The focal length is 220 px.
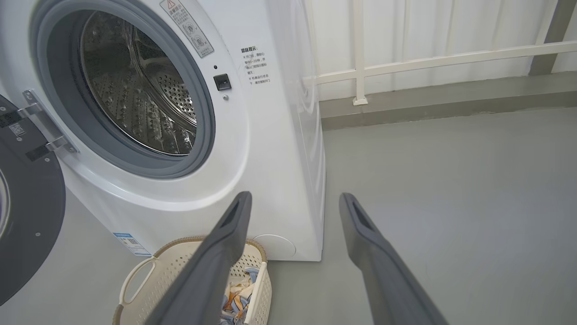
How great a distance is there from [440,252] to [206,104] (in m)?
0.59

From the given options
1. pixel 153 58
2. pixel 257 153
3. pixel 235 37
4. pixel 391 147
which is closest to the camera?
pixel 235 37

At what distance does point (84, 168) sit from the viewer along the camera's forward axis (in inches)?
18.91

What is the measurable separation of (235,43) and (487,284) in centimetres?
63.1

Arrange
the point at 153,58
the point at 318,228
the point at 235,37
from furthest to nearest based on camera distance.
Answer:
the point at 153,58, the point at 318,228, the point at 235,37

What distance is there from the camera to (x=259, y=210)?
45.1cm

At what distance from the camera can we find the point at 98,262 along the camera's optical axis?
0.69m

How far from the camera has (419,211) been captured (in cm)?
61.7

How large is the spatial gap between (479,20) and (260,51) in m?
1.11

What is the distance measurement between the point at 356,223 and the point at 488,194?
2.503ft

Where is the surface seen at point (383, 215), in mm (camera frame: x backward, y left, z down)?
(-629, -275, 156)

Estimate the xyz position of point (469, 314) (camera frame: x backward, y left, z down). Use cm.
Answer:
(-39.4, -33.9, 28.5)

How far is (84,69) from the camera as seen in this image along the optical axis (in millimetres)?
425

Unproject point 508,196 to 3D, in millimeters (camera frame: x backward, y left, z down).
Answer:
(-590, -612, 97)

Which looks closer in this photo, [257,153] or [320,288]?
[257,153]

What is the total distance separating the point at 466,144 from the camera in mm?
827

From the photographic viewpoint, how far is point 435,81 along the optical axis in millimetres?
1098

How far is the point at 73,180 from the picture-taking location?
49.5 cm

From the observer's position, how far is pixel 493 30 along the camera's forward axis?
0.88 meters

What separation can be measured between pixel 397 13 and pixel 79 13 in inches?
41.54

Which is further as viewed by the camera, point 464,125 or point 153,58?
point 464,125

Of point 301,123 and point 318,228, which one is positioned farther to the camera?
point 318,228

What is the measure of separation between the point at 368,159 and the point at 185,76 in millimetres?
731
